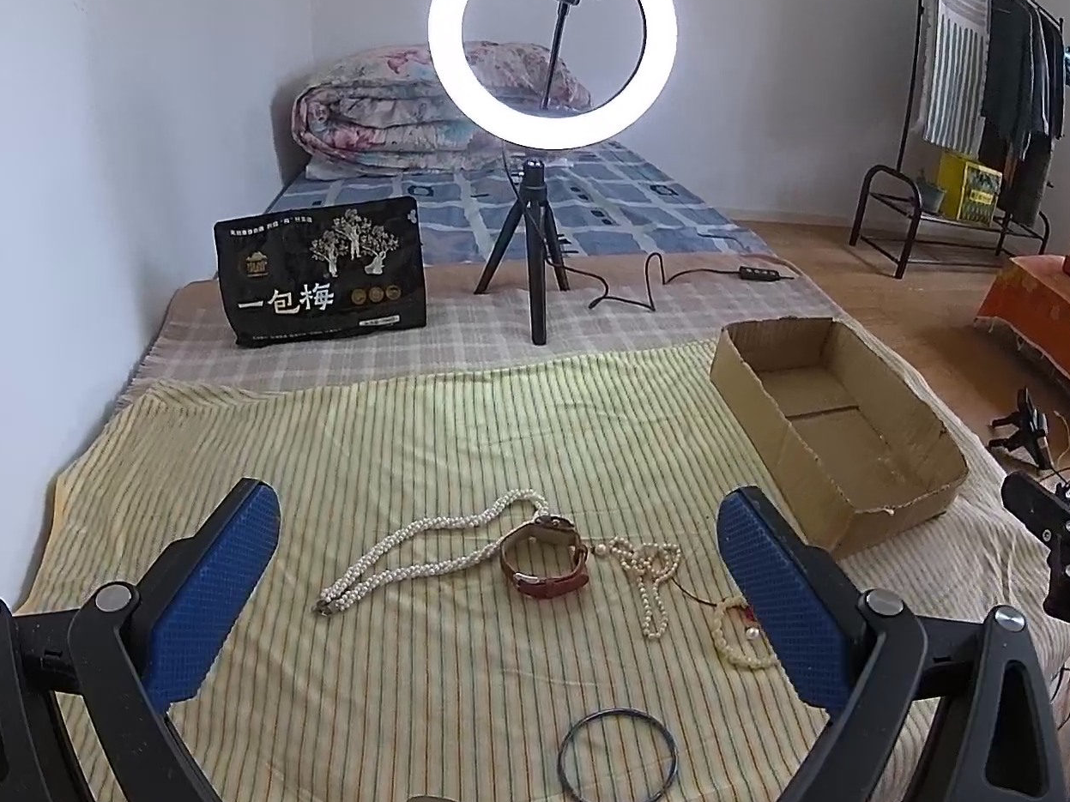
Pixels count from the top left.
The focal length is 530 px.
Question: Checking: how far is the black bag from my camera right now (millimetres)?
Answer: 567 millimeters.

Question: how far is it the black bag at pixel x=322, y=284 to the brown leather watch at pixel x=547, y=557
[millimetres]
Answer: 381 millimeters.

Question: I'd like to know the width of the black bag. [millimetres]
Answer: 145 millimeters.

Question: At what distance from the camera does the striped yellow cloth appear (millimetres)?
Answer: 442 millimeters.

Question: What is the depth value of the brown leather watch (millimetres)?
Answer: 352 millimeters.

